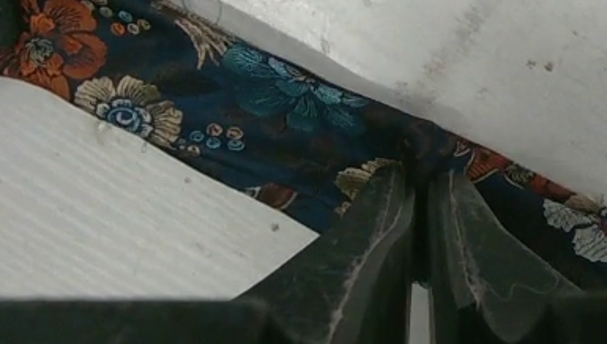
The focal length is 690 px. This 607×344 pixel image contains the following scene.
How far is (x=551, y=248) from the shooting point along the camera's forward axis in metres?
0.150

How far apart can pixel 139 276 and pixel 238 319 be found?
0.485 ft

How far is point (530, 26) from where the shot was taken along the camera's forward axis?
0.141 m

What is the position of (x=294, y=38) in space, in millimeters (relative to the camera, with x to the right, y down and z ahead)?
(-2, -30, 155)

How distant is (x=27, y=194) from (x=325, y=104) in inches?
3.14

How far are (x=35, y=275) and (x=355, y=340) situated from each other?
138 mm

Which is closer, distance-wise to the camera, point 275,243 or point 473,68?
point 473,68

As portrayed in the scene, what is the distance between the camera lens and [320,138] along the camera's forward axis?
15.4 cm

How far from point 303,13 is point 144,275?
7.7cm

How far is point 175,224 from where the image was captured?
0.578 ft

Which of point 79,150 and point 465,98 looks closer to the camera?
point 465,98

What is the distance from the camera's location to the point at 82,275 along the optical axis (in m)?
0.187

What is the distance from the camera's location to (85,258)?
18.5cm

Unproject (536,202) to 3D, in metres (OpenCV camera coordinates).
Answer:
(0.052, 0.007, 0.149)

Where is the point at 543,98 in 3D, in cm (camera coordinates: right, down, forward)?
(5.3, -1.6, 14.5)

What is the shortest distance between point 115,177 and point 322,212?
0.052 m

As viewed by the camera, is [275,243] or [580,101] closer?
[580,101]

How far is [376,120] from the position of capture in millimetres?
151

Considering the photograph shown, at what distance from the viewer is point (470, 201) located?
4.58 inches

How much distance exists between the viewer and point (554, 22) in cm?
14.0

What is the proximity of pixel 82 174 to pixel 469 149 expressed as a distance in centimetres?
9.3
